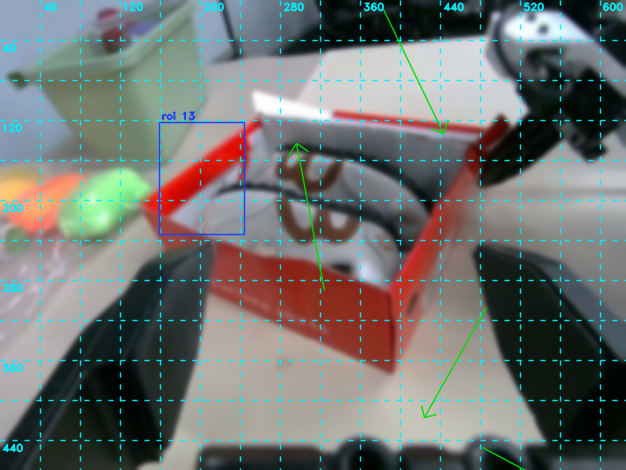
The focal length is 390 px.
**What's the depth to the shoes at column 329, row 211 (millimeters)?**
About 271 mm.

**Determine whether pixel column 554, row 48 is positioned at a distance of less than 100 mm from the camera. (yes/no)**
No

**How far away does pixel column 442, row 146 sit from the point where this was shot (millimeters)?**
About 277 mm from the camera.

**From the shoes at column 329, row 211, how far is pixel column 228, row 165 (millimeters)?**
roughly 131 mm

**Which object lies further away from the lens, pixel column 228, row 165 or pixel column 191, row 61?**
Pixel column 191, row 61 sits farther back.

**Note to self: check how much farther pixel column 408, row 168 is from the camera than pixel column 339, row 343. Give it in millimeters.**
About 59 mm further away.

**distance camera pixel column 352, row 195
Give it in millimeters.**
Approximately 295 mm.

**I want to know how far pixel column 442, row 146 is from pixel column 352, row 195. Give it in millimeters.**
It's about 74 mm.

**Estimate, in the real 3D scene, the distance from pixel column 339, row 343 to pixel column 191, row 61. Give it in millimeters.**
Around 523 mm.

